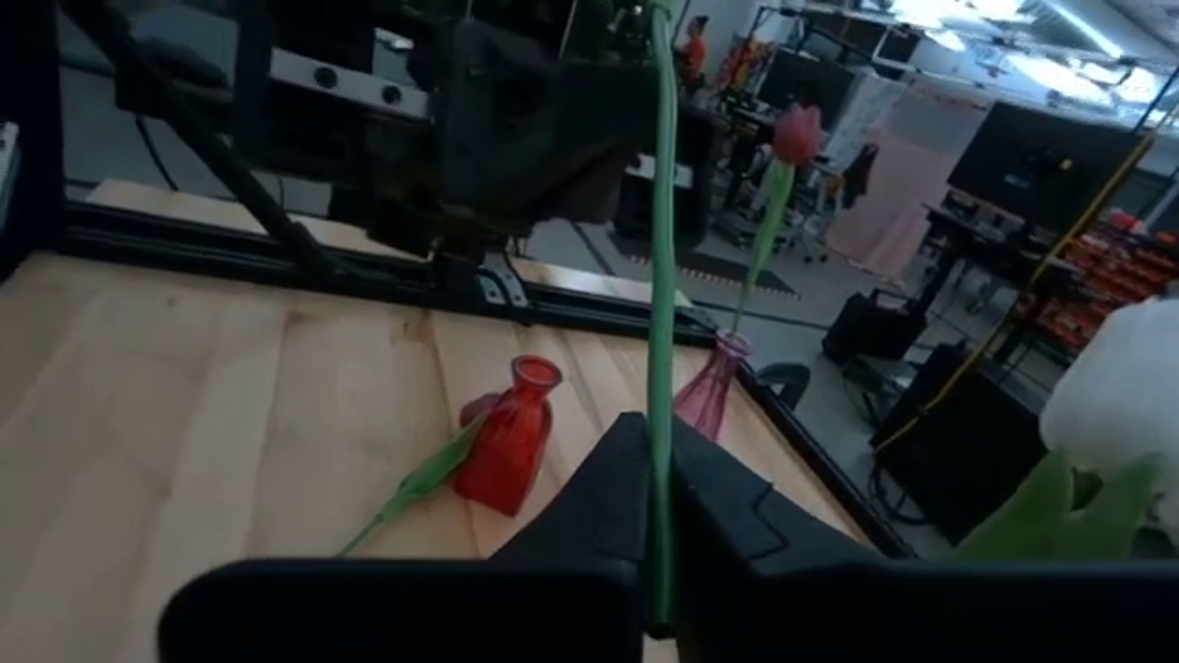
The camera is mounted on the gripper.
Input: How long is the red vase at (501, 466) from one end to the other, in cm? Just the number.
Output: 11.4
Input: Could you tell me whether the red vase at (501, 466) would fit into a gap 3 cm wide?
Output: No
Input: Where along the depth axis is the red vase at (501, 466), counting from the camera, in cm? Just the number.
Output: 42.5
